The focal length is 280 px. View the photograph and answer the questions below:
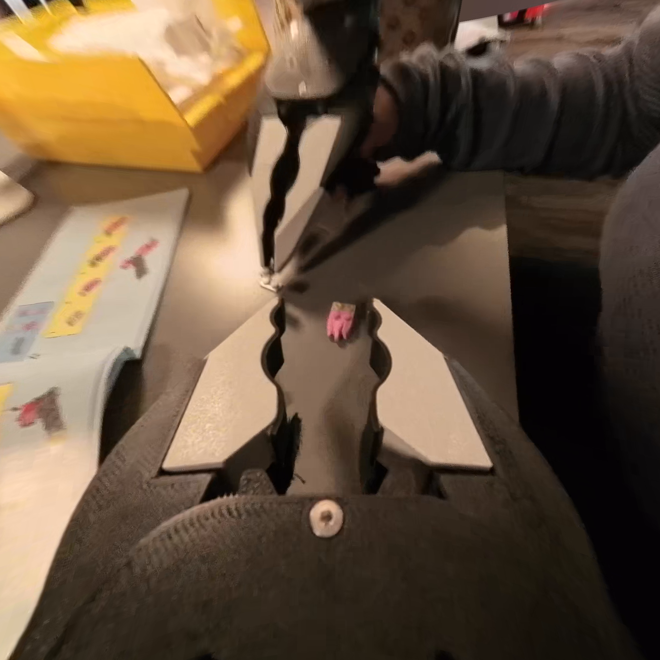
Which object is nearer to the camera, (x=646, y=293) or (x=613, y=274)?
(x=646, y=293)

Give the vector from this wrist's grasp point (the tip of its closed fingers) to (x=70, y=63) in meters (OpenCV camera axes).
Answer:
(-0.223, -0.214, 0.085)

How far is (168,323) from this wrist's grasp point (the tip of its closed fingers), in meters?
0.130

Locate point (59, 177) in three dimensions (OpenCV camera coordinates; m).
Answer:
(-0.328, -0.185, 0.336)

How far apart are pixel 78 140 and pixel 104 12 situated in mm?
213

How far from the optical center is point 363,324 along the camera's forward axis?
0.189 metres

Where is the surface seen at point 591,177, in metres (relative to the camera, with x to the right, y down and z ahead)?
(0.261, -0.152, 0.276)

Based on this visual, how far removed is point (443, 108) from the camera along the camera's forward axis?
0.744 feet

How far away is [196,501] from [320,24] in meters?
0.251

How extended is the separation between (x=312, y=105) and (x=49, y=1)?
300.9cm

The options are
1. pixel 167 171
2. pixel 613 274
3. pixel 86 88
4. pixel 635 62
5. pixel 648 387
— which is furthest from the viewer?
pixel 167 171

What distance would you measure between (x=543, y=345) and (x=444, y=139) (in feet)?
0.720

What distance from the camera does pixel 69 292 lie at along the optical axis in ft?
0.754

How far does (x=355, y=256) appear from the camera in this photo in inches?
8.78

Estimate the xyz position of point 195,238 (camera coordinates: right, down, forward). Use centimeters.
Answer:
(-12.2, -8.3, 25.2)

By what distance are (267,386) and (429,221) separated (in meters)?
0.215

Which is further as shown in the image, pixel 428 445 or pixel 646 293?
pixel 646 293

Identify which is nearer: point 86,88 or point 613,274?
point 613,274

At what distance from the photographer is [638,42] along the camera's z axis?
0.217 meters

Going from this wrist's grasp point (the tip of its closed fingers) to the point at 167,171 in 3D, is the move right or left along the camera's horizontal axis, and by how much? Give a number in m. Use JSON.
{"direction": "left", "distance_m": 0.187}

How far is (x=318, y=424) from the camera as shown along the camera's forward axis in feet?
0.517

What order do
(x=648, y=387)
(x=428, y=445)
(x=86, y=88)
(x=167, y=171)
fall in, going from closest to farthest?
1. (x=428, y=445)
2. (x=648, y=387)
3. (x=86, y=88)
4. (x=167, y=171)

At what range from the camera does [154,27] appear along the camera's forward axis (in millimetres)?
293

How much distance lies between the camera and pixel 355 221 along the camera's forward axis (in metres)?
0.245

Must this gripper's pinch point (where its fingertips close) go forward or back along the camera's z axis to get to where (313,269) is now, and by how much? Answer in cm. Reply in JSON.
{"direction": "forward", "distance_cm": 6.8}

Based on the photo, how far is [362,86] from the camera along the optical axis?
162mm

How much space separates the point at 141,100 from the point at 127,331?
0.216m
